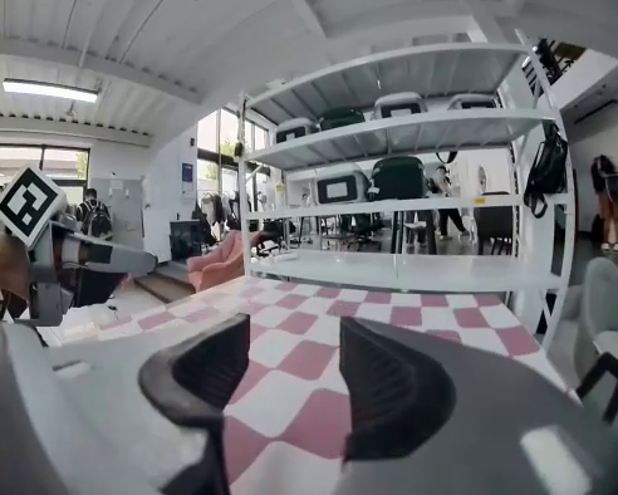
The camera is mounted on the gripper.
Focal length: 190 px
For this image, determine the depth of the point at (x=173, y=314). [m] That's 0.400 m.
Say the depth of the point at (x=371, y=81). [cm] Estimated at 95.3 cm.
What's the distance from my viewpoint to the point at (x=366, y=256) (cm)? About 146.0 cm.
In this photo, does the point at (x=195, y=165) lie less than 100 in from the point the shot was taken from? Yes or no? no
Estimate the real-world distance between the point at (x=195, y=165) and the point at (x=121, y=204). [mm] Close to 2223 mm.
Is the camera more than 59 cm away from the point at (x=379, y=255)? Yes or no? yes
